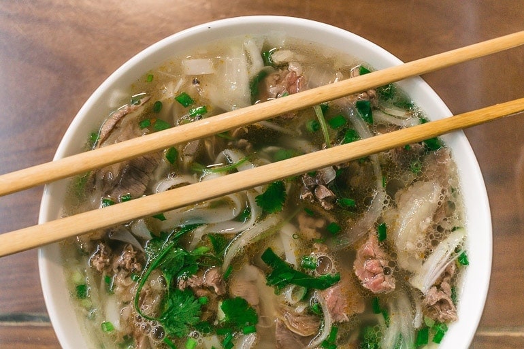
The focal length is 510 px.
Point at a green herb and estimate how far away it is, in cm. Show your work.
Location: (293, 275)
Endpoints: (262, 260), (333, 284)
Apparent size = sqrt((333 - 262)^2 + (284 - 260)^2) = 75 px
Actual size: about 3.2 cm
Distance from the camera = focal length * actual size / apparent size = 510 * 3.2 / 75 = 21.8 cm
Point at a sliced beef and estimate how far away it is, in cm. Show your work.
Location: (373, 267)
Endpoints: (369, 233), (380, 292)
Apparent size = sqrt((380 - 369)^2 + (292 - 233)^2) = 60 px
Actual size: about 2.6 cm
Distance from the camera = focal length * actual size / apparent size = 510 * 2.6 / 60 = 22.1 cm
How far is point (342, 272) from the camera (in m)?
0.224
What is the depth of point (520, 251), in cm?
24.2
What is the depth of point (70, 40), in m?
0.241
